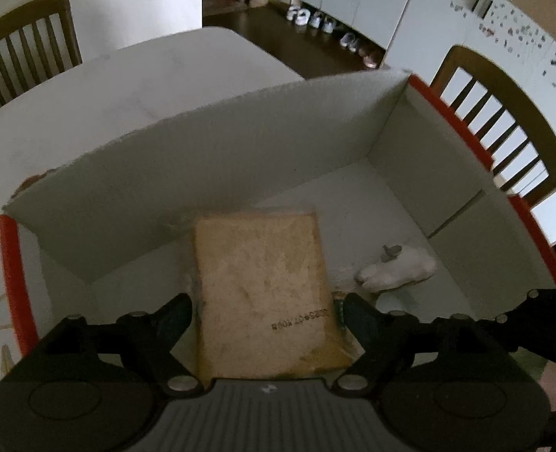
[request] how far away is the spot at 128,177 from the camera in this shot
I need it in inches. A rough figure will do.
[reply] The camera is 5 in from the spot at 128,177.
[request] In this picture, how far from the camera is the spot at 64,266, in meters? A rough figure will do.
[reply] Its depth is about 0.14 m.
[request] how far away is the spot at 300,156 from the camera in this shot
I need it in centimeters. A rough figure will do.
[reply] Depth: 21 cm.
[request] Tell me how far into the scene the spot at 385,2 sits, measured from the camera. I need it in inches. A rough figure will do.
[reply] Maybe 52 in.
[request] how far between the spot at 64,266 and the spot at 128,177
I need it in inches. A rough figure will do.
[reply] Approximately 3 in.
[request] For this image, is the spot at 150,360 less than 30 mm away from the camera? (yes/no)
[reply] No
